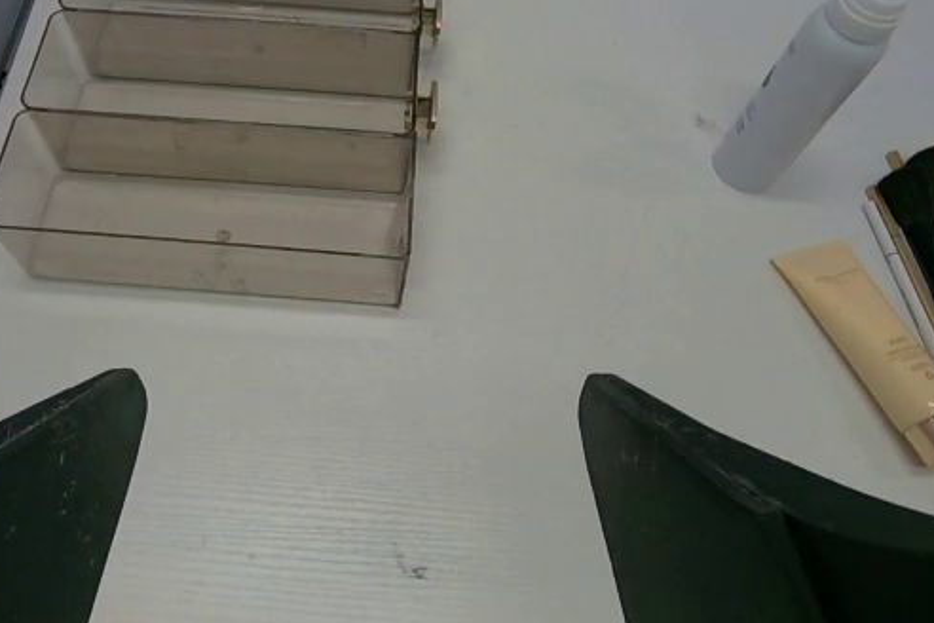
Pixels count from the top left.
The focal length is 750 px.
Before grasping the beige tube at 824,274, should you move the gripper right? yes
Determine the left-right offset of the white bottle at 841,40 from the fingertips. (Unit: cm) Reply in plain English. Maybe 23.4 cm to the right.
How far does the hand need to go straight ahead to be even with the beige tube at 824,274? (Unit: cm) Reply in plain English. Roughly 21.4 cm.
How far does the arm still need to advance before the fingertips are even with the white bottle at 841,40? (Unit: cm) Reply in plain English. 25.8 cm in the pointing direction.
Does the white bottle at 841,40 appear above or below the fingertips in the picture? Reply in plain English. In the picture, the white bottle at 841,40 is above the fingertips.
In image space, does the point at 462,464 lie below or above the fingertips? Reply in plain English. In the photo, the point at 462,464 is below the fingertips.
